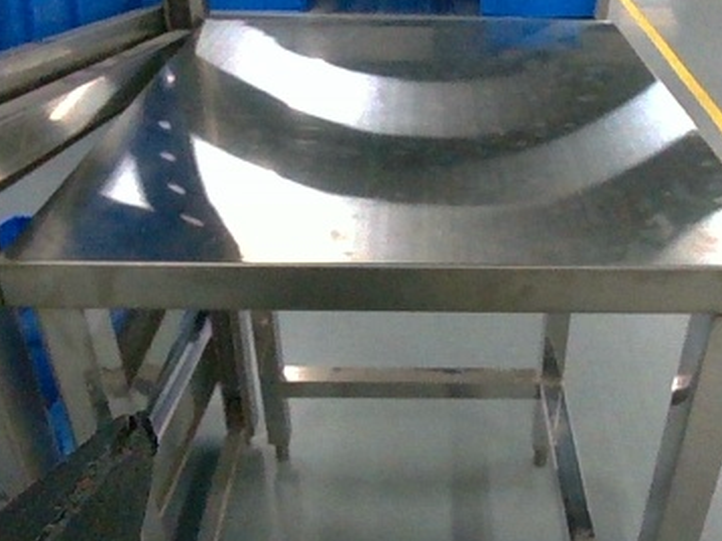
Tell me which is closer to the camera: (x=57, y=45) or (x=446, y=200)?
(x=446, y=200)

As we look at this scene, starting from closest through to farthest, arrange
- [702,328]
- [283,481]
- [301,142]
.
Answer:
[702,328], [301,142], [283,481]

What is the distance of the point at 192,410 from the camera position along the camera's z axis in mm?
1271

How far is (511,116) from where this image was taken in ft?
2.540

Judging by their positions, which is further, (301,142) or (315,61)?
(315,61)

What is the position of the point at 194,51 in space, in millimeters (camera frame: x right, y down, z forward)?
(-197, -261, 971)

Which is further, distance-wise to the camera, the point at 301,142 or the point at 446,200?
the point at 301,142

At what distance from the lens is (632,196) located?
2.009 feet

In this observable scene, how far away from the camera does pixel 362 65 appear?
920 mm

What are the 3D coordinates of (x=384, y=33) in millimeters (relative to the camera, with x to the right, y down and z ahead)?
(30, -305, 1037)

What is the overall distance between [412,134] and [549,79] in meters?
0.214

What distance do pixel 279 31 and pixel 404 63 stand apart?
7.94 inches

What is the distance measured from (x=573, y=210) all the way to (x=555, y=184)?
0.156 ft

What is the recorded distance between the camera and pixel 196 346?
1.330 m

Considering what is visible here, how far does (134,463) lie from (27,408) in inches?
22.08

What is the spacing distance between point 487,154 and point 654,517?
34.0cm

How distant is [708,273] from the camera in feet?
1.701

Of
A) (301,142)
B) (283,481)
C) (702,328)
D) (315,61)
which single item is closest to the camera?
(702,328)

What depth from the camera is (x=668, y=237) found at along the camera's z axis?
1.822ft

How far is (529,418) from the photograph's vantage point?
155.5 centimetres

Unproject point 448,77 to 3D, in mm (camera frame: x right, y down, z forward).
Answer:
(96, -211, 878)

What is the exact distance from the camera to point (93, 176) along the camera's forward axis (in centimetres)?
66.9

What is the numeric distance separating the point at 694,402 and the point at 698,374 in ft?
0.086
